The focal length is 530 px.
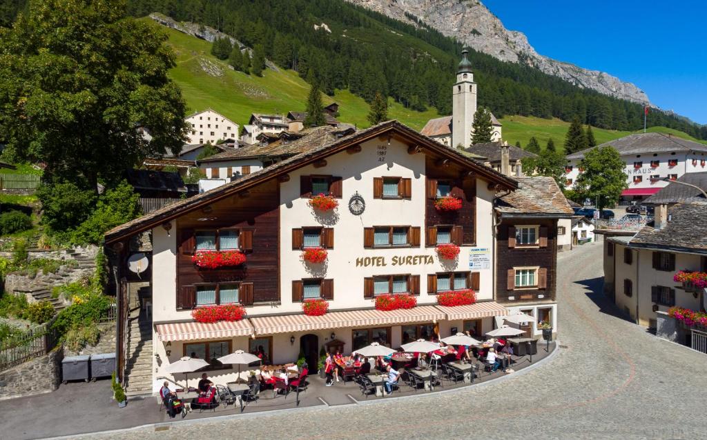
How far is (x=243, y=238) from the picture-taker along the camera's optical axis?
27.3m

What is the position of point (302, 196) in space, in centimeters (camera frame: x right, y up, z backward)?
(-277, 128, -2877)

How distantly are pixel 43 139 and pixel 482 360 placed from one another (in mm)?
32141

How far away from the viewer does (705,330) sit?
1288 inches

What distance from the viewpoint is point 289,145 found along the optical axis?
50188 millimetres

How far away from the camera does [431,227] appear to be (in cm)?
3156

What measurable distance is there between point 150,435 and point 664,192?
74.0m

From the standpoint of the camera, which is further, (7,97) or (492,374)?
(7,97)

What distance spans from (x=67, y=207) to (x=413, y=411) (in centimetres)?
2712

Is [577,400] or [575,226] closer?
[577,400]

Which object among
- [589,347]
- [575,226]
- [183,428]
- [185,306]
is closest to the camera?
[183,428]

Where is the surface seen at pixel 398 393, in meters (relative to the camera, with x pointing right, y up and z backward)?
(2.18, -8.37, -25.77)

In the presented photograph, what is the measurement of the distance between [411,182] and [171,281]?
46.8 feet

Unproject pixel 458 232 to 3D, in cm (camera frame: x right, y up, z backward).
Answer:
(635, -73, -3222)

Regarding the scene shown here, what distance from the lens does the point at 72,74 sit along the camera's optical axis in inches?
1371

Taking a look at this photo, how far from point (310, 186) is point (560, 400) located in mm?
16117

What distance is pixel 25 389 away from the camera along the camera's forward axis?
25.1 meters

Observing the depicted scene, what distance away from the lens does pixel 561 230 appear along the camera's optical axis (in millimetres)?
69562

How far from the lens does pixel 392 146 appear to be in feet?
101

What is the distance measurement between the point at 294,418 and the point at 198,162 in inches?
2266

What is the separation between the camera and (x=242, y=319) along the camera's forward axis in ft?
88.3

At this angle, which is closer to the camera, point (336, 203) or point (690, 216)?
point (336, 203)

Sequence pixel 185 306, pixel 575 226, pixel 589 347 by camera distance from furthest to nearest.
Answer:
pixel 575 226 → pixel 589 347 → pixel 185 306
